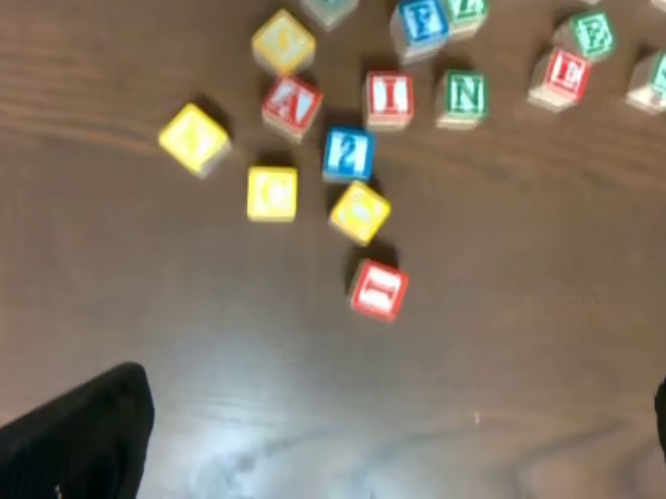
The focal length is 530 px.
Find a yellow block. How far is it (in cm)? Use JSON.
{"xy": [361, 210], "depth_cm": 33.9}
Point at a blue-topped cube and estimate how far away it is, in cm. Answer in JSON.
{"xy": [351, 142], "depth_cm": 34.0}
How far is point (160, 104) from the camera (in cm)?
34.5
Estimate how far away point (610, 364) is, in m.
0.402
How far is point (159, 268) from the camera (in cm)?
33.9
